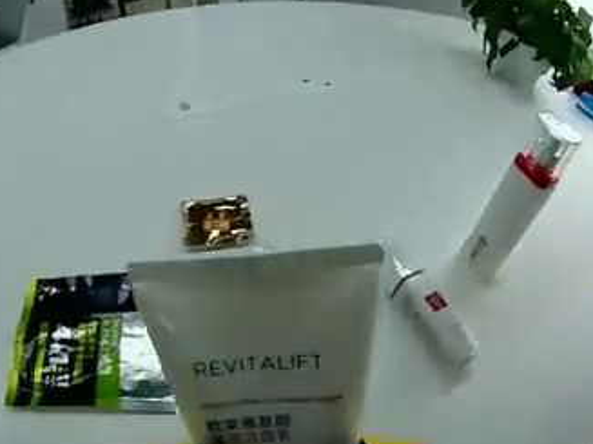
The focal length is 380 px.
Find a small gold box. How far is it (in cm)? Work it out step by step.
Location: (216, 220)
Endpoints: (183, 227), (250, 219)
Span in the image = √((250 - 183)² + (227 - 219)²) = 67 px
Physical span ≈ 6.2 cm
Depth = focal length × physical span / span in the image = 380 × 6.2 / 67 = 35.2 cm
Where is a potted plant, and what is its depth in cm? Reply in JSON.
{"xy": [535, 15], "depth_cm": 56.7}
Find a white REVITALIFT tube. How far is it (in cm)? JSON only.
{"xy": [267, 377], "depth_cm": 8.7}
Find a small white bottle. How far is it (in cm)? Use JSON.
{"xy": [432, 316], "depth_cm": 27.3}
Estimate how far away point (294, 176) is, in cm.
40.4
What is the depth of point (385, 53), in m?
0.71
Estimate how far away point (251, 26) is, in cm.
74.1
